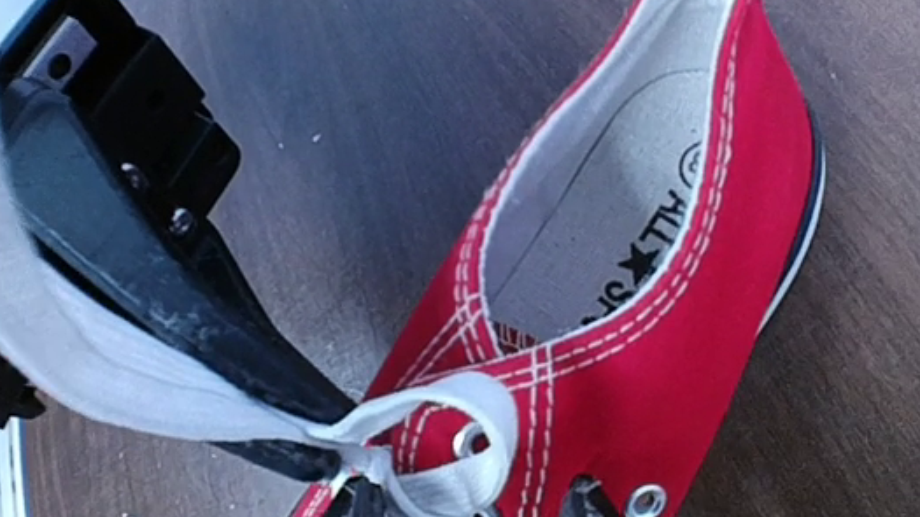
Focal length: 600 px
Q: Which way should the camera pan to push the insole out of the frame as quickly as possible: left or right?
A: Left
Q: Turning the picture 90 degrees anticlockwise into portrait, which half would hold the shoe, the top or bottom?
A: Top
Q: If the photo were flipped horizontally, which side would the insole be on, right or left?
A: Left
